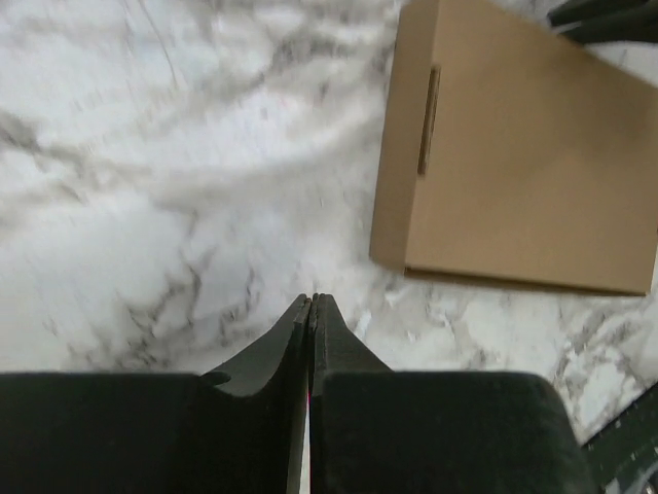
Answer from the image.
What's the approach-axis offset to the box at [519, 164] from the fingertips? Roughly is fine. About 8 cm.
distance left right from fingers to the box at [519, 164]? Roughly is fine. Right by 10 cm.
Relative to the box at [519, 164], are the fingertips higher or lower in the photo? Lower.
